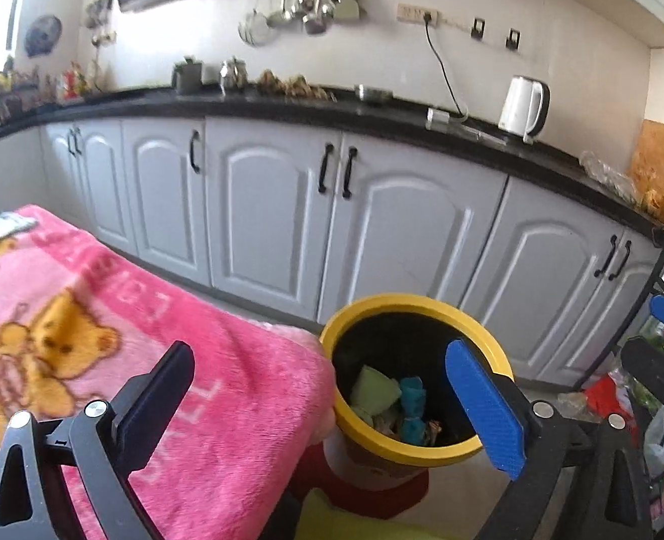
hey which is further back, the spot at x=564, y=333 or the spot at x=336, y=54 The spot at x=336, y=54
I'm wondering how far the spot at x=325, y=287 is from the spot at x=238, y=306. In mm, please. Around 390 millimeters
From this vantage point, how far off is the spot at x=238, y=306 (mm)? Around 1096 millimeters
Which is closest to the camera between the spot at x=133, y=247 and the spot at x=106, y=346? The spot at x=106, y=346
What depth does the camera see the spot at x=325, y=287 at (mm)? Around 902 millimeters
